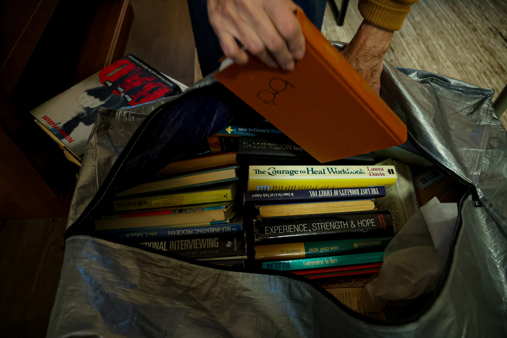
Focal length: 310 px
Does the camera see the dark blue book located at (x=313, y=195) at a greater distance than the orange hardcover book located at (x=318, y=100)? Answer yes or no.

Yes

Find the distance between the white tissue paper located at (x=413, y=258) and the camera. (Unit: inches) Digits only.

17

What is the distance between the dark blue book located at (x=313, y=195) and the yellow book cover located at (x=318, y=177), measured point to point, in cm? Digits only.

3

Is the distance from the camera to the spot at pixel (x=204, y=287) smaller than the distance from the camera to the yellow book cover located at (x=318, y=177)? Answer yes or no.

Yes

